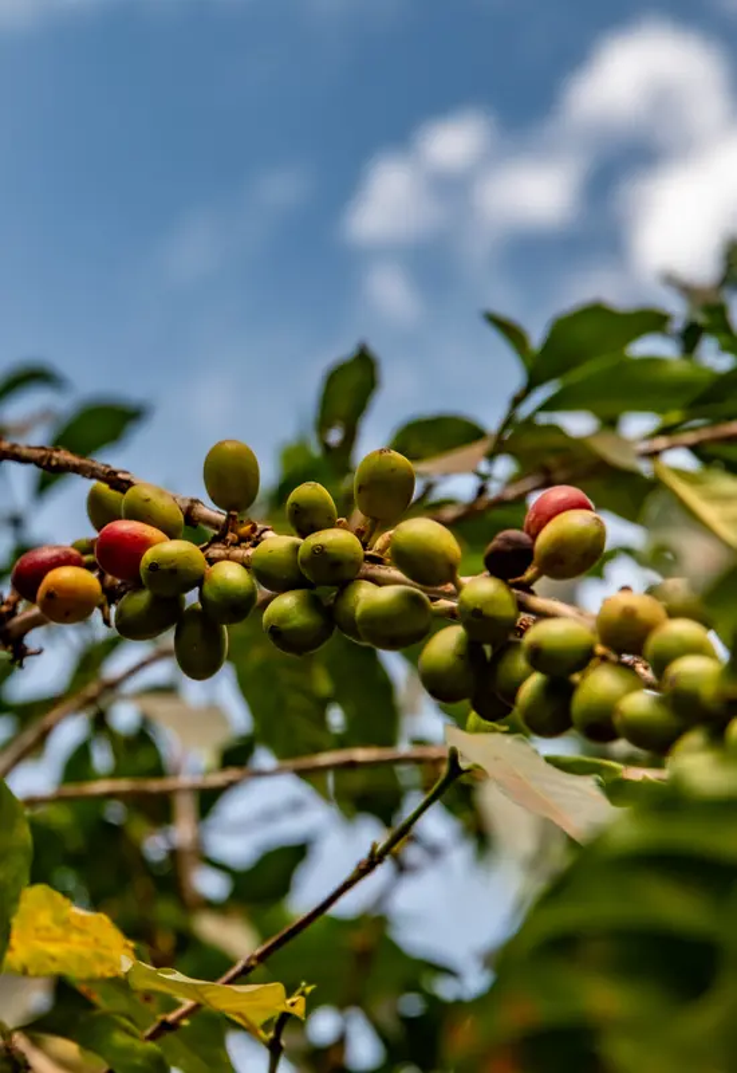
Longest visible extent of the coffee cherry located at (602, 699), in inches? Just the number.
Answer: 0.6
In the real world, how wide is the green coffee cherry located at (383, 484), in inches? Just the number.
Answer: 0.5
Does the green coffee cherry located at (383, 484) or the coffee cherry located at (602, 699) sit farther from the camera?
Answer: green coffee cherry
Depth reading at the yellow leaf located at (220, 995), in inches? Just the number.
Answer: 15.0
In this picture, how far from the camera is the green leaf located at (591, 338), in inches? Just the number.
Answer: 21.6
